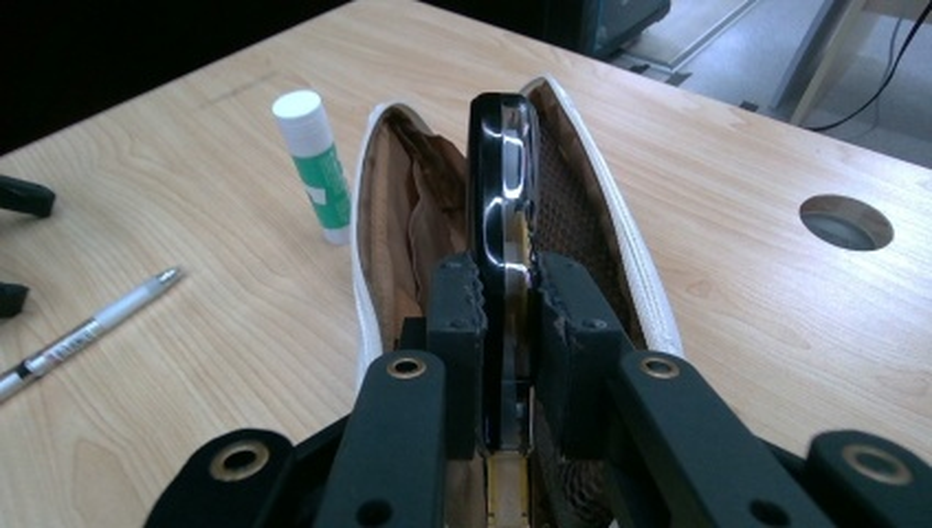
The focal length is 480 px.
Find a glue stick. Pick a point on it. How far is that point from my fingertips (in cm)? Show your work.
Where the fingertips would meet: at (502, 291), depth ≈ 11.2 cm
Glue stick: at (300, 113), depth ≈ 24.3 cm
Forward = object depth - fingertip depth = 24.3 - 11.2 = 13.1 cm
Right of the fingertips ≈ -9.3 cm
Down from the fingertips ≈ -8.3 cm
Straight-line distance = √(forward² + right² + down²) = √(13.1² + (-9.3)² + (-8.3)²) = 18.1 cm
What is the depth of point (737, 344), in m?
0.246
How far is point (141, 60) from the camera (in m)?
0.624
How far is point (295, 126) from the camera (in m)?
0.245
